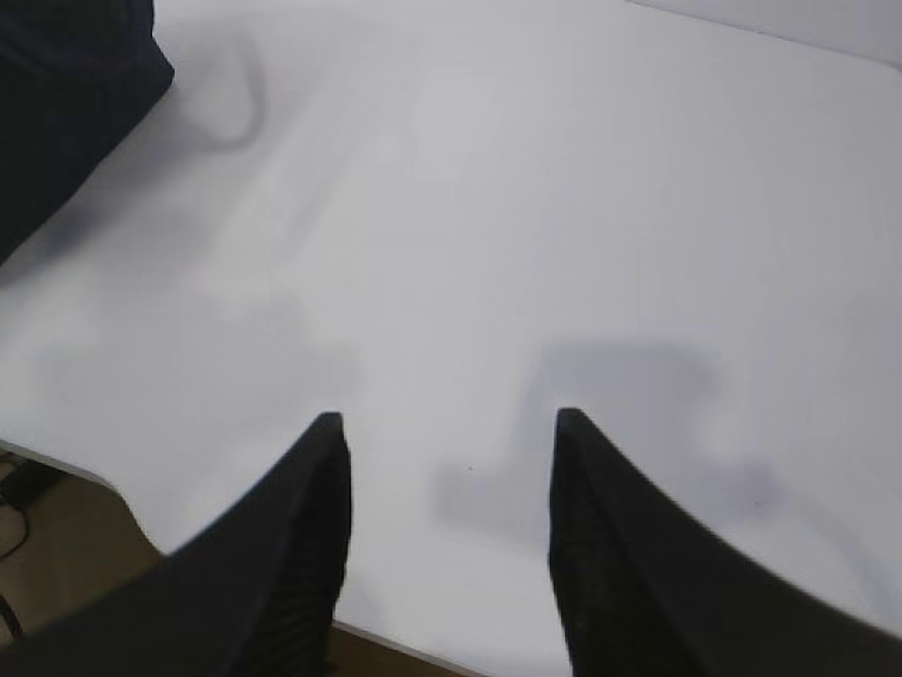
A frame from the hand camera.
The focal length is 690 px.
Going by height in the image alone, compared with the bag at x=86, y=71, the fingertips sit lower.
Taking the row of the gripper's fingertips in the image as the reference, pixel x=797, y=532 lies below it.
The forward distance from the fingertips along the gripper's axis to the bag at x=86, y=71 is 26.5 centimetres.
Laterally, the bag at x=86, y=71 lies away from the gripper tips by 17.1 centimetres left.
